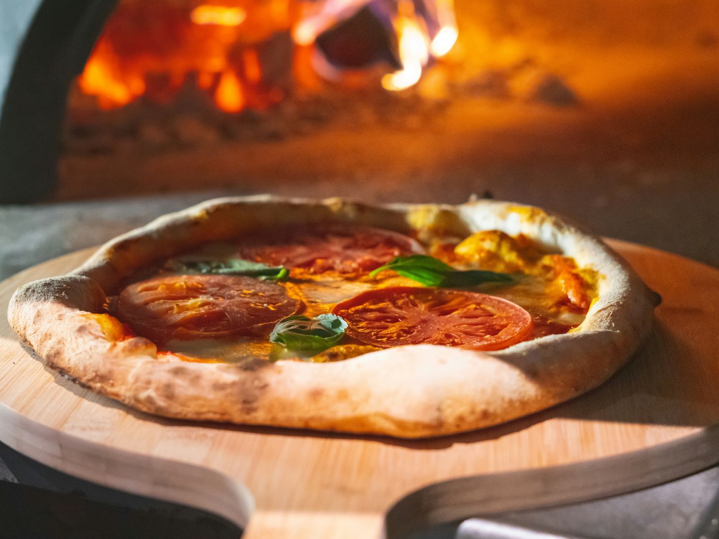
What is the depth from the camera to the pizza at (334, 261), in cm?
97.1
